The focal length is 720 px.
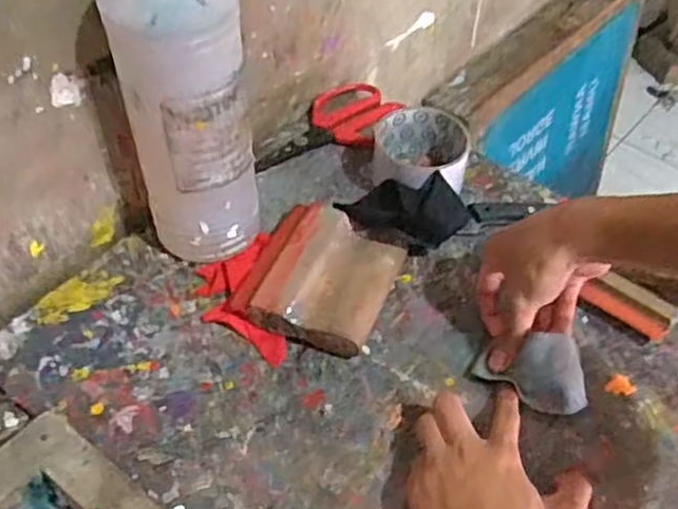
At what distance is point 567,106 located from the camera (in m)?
1.065

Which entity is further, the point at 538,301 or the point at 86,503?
the point at 538,301

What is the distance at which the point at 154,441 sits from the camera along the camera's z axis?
485 millimetres

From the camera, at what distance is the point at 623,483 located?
0.468 m

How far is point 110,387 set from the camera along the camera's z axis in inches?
20.16

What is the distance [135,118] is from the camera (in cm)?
50.4

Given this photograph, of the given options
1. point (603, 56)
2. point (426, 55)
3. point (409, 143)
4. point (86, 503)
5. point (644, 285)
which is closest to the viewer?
point (86, 503)

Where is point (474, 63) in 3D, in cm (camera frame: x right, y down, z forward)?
(17.7, -24.2, 95.1)

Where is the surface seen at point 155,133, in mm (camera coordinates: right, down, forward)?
(-119, -77, 498)

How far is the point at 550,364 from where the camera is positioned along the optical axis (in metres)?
0.497

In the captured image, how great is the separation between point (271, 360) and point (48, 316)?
16.9cm

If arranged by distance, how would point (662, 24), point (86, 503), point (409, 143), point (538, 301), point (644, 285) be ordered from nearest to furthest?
point (86, 503) < point (538, 301) < point (644, 285) < point (409, 143) < point (662, 24)

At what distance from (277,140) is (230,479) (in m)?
0.329

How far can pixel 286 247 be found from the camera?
578mm

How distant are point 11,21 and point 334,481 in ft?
1.115

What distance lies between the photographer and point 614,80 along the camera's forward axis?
1.150 meters

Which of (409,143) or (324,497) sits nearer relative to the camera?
(324,497)

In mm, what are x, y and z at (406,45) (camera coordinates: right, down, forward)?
(75, -224, 813)

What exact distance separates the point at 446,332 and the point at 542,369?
0.085m

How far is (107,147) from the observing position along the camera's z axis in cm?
55.7

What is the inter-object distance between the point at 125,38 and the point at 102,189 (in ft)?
0.486

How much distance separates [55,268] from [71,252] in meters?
0.017
